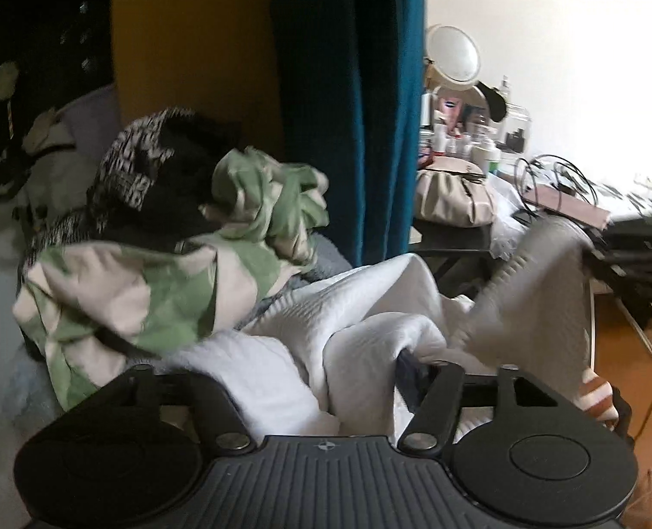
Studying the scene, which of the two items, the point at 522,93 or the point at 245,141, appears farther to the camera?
the point at 522,93

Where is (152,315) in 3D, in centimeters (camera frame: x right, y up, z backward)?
(-11.6, -3.4, -19.1)

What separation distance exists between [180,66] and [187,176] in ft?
0.651

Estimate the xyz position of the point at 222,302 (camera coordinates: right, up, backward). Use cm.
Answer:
(-7.2, -2.6, -21.4)

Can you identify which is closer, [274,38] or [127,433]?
[127,433]

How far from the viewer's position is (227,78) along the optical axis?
1.151 feet

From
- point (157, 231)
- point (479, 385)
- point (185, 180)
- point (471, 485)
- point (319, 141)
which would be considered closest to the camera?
point (471, 485)

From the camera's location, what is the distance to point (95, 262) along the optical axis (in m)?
0.204

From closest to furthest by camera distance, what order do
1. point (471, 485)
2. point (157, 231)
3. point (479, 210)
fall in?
point (471, 485) < point (157, 231) < point (479, 210)

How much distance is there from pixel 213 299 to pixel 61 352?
0.460 feet

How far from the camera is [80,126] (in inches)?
21.49

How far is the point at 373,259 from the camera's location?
0.475 m

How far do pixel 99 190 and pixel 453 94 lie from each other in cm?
92.3

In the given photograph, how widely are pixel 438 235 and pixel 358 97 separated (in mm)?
351

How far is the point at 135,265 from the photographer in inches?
8.10

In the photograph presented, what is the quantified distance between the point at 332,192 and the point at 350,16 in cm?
21.6

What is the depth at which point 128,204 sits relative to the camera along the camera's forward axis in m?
0.236

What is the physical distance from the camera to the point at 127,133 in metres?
0.239

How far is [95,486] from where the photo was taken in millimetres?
36

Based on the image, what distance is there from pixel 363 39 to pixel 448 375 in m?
0.333

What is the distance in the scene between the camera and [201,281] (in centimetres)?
20.8

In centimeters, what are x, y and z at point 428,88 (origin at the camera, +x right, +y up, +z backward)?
(27.9, 48.4, -75.0)

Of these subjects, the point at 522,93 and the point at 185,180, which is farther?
the point at 522,93
